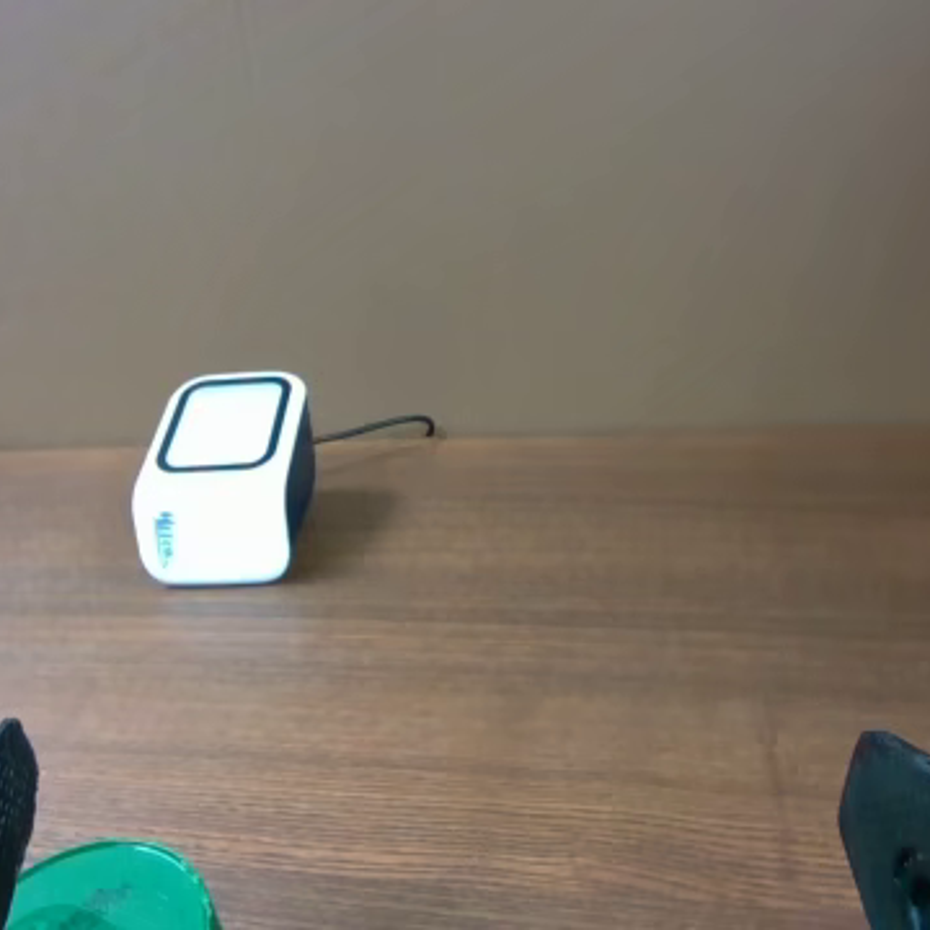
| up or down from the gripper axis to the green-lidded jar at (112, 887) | down |
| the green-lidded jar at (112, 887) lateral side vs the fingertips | left |
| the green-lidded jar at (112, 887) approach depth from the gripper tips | 7.3 cm |
